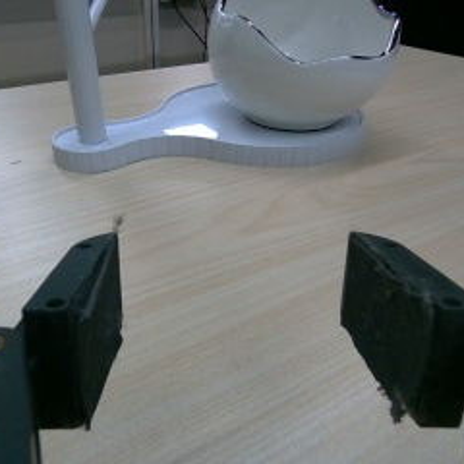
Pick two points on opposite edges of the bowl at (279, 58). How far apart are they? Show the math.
Physical size ≈ 12.1 cm
Opposite edges: (211, 65), (391, 65)
Size in pixels = 391 − 211 = 180 px
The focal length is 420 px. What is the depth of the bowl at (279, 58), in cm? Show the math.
Distance from the camera = focal length × physical size ÷ size in pixels = 420 × 12.1 ÷ 180 = 28.2 cm
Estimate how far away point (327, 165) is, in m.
0.296
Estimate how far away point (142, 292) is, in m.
0.186
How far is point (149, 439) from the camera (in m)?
0.131
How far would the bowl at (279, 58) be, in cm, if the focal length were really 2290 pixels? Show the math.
Distance from the camera = focal length × physical size ÷ size in pixels = 2290 × 12.1 ÷ 180 = 153.9 cm
